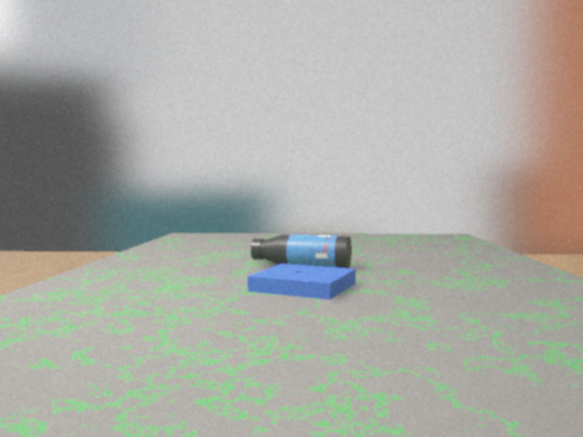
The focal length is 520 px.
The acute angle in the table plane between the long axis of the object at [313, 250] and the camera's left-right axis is 16 deg.
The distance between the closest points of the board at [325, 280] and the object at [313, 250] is 6.2 cm.
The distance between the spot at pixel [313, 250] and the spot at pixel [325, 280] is 15.7 cm.
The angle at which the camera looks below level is 4 deg.
